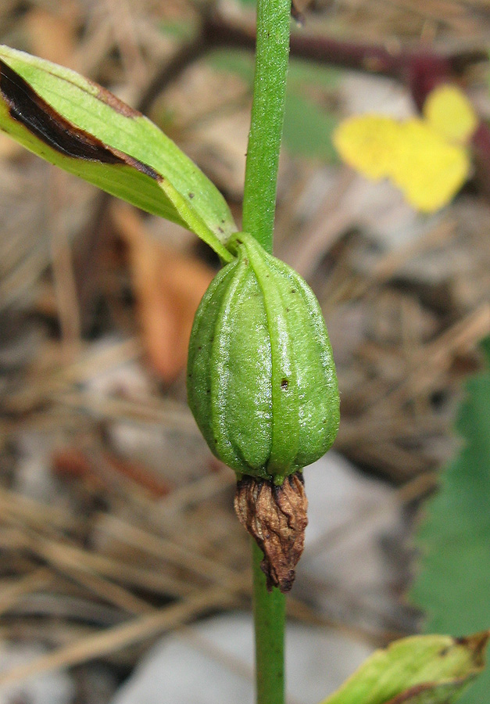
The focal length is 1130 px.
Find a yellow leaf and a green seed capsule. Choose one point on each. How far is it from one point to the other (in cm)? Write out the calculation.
Yellow leaf: at (414, 149), depth ≈ 8.5 cm
Green seed capsule: at (262, 368), depth ≈ 5.5 cm
Offset in the image plane ≈ 2.0 cm
Depth offset = 8.5 - 5.5 = 3.0 cm
Total distance = sqrt(offset in the image plane^2 + depth offset^2) = sqrt(2.0^2 + 3.0^2) = 3.6 cm
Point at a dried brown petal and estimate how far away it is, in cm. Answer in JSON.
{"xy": [275, 523], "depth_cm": 5.6}
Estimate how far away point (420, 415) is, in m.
0.112
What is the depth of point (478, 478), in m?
0.085
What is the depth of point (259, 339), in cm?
5.5
